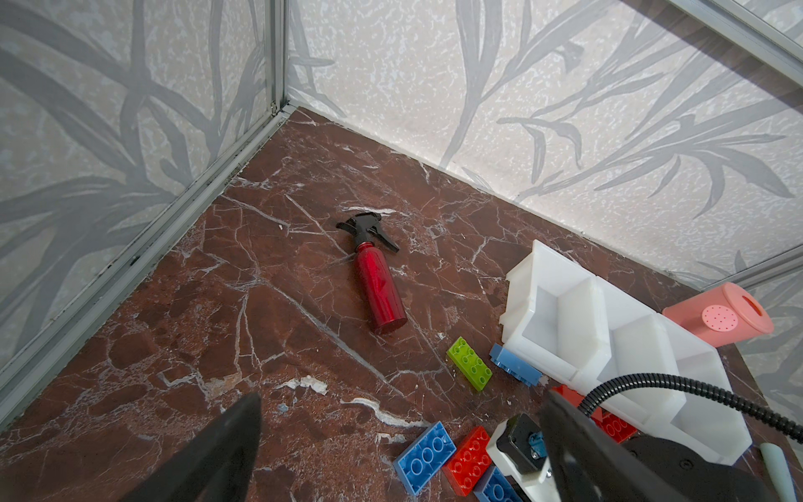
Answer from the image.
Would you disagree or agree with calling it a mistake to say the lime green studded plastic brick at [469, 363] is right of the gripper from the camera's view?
Disagree.
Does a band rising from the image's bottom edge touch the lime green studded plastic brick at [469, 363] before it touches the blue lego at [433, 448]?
No.
